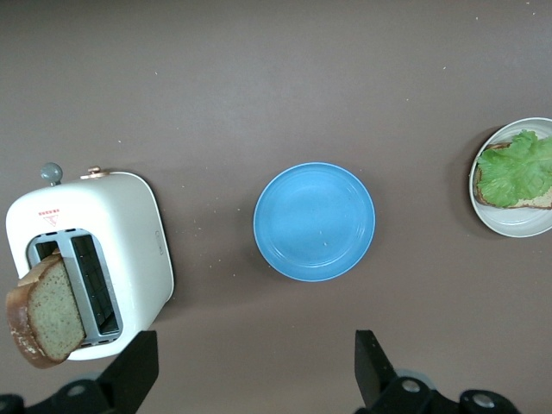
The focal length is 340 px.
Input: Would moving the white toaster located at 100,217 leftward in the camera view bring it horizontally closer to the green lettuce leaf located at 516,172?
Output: no
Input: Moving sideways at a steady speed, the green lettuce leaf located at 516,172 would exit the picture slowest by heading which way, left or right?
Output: left
